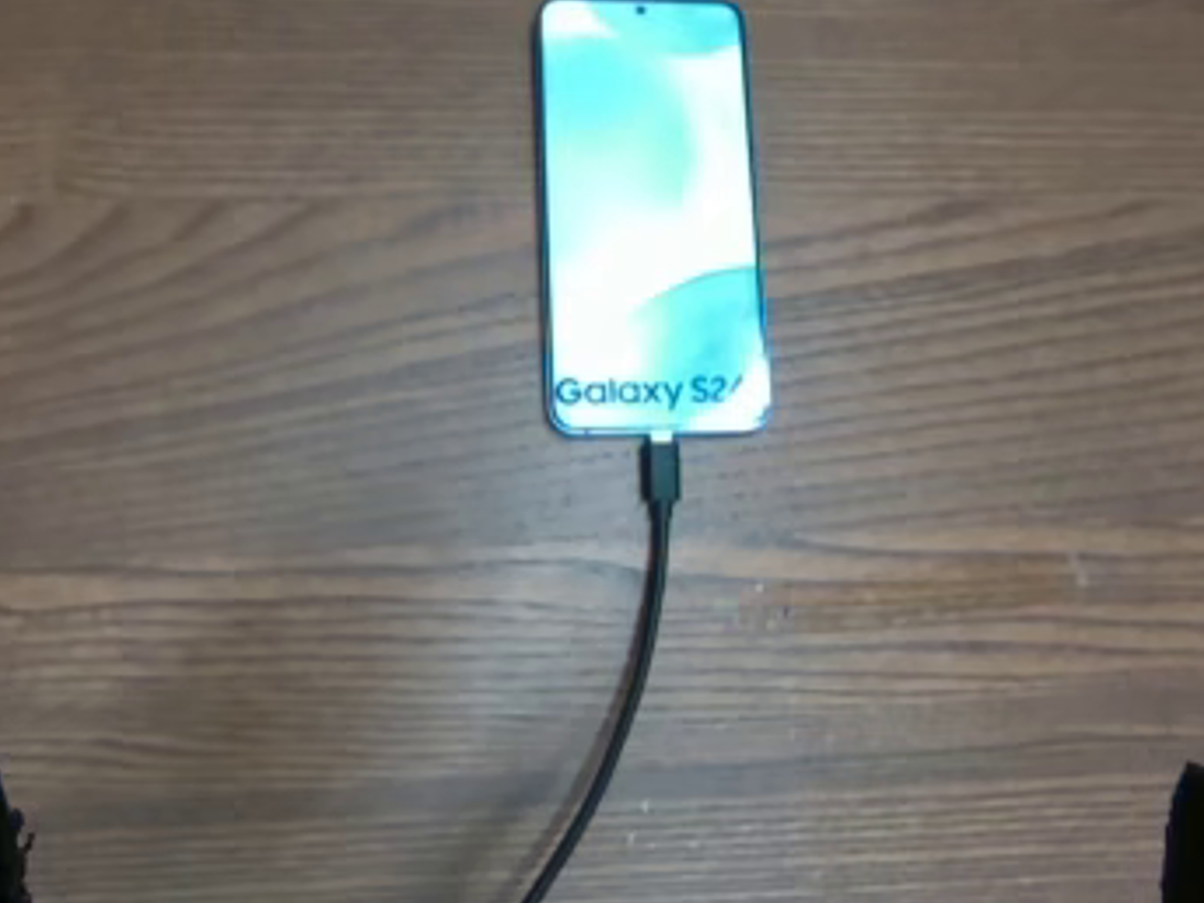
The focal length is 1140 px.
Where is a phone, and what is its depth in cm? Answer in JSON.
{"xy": [659, 365], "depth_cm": 38.3}
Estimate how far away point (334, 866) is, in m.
0.349
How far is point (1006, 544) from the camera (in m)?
0.394
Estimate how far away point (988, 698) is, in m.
0.384
